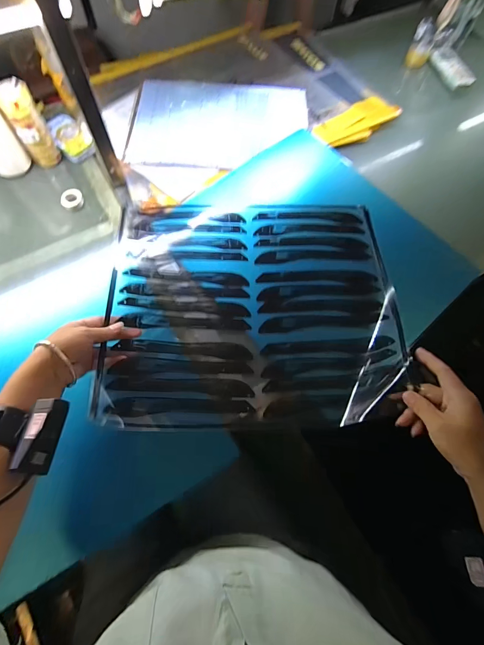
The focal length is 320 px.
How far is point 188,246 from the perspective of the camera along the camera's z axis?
22.41 inches

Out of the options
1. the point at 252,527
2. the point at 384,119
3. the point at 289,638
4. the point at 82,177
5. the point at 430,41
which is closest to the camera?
the point at 289,638

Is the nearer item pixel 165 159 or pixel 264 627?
pixel 264 627

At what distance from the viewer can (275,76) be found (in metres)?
0.739

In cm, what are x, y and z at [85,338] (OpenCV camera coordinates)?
(-20.6, 2.1, 41.9)

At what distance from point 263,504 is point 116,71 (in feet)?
3.210

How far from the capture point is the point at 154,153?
0.646m

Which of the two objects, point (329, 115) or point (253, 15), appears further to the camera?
point (253, 15)

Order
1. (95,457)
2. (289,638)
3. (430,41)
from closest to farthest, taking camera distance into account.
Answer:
(289,638)
(95,457)
(430,41)

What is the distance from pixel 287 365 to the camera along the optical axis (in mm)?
513

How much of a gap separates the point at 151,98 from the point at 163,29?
975mm

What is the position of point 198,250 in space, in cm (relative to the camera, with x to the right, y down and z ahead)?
(-7.8, -12.9, 56.8)

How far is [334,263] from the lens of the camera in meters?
0.557

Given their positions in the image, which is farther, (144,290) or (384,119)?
(384,119)

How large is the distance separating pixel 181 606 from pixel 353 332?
387mm

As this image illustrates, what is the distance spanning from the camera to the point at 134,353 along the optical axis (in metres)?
0.465

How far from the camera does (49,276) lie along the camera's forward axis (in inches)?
21.79

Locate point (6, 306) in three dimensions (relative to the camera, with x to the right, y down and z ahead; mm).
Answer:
(-399, -27, 539)

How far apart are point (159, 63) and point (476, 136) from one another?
3.195 feet

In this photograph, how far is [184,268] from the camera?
0.557 m

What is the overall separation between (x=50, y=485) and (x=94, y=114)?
548 mm

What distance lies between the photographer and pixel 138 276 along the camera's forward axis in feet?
1.728

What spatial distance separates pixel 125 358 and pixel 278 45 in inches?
33.41
